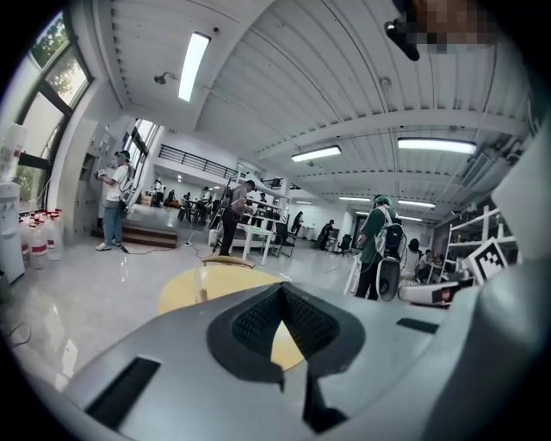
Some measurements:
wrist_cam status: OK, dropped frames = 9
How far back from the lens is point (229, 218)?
2.22 m
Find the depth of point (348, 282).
1.65 m
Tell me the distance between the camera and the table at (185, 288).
0.39 m
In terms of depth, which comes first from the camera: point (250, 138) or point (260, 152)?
point (250, 138)
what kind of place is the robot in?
A large indoor workspace
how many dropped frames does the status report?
9 frames
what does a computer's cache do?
It keeps frequently used data close at hand so it can be accessed faster.
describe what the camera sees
A fisheye view over a dark gripper shows a bright, open workspace with a shiny floor, several people standing around, tables and shelving, and tall windows on the left.
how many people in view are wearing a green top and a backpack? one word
One
